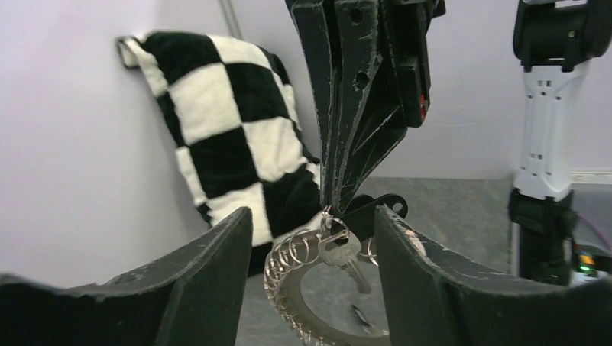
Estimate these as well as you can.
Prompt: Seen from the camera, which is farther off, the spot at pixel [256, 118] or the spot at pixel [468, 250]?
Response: the spot at pixel [256, 118]

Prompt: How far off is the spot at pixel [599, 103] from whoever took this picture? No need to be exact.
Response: 66 centimeters

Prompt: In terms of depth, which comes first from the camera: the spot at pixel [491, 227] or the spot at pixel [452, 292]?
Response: the spot at pixel [452, 292]

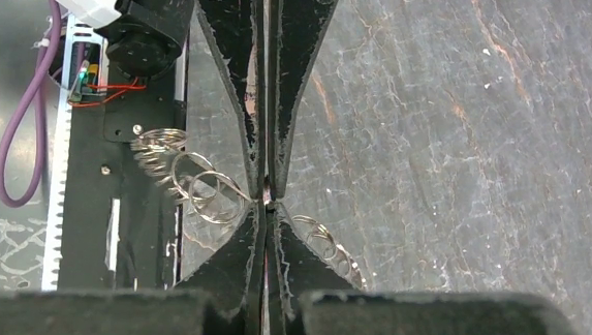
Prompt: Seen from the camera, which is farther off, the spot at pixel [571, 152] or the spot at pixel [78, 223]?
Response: the spot at pixel [571, 152]

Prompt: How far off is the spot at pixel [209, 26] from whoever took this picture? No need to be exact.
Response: 12 centimeters

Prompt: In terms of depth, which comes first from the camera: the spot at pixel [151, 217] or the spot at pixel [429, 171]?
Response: the spot at pixel [151, 217]

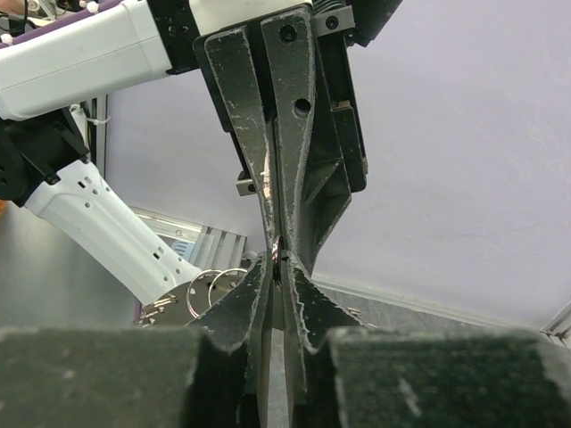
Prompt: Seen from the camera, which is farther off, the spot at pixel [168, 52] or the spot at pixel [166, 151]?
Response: the spot at pixel [166, 151]

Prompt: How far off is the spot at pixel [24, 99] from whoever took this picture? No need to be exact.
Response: 32 centimeters

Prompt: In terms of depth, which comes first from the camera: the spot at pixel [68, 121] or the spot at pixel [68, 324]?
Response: the spot at pixel [68, 121]

